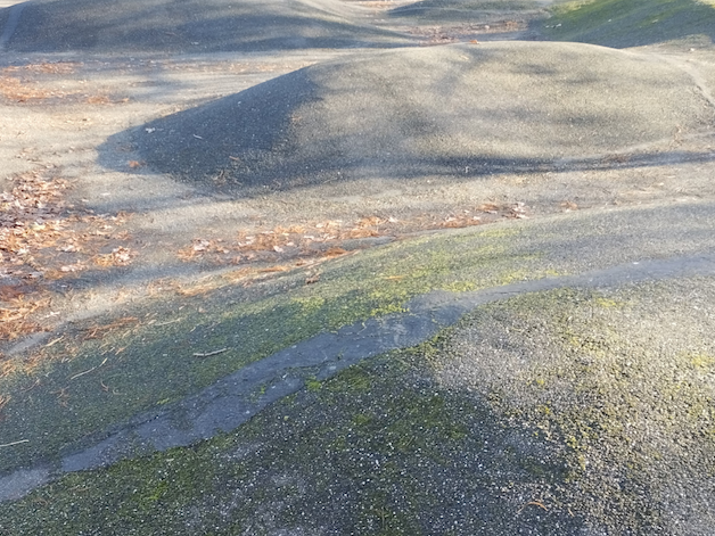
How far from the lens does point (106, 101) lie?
14000 millimetres

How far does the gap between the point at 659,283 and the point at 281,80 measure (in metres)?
8.29

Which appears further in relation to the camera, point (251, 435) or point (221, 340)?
point (221, 340)

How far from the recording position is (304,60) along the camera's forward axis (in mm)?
17069

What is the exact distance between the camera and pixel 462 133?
1115cm

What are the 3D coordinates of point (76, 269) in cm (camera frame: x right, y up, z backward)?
(-253, -1, -780)

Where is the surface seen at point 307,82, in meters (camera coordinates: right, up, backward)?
(-0.68, 2.53, -12.06)

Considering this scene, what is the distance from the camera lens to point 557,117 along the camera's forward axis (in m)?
11.7

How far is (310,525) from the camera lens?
3.62m

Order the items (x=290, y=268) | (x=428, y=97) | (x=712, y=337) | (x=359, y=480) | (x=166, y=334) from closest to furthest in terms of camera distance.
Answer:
1. (x=359, y=480)
2. (x=712, y=337)
3. (x=166, y=334)
4. (x=290, y=268)
5. (x=428, y=97)

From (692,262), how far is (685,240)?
586mm

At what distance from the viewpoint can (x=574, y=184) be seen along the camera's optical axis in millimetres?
10001

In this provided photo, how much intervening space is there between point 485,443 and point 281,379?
112cm

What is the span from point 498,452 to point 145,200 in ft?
22.0

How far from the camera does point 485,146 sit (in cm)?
1090

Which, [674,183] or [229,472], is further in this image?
[674,183]

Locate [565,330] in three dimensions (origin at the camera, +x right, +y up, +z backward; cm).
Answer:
(101, -30, -458)

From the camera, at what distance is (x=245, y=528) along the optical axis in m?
3.67

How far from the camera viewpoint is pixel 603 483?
364cm

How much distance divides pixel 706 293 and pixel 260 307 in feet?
8.55

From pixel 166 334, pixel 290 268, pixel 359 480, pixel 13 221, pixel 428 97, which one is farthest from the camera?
pixel 428 97

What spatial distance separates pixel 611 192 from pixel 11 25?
14.7 meters
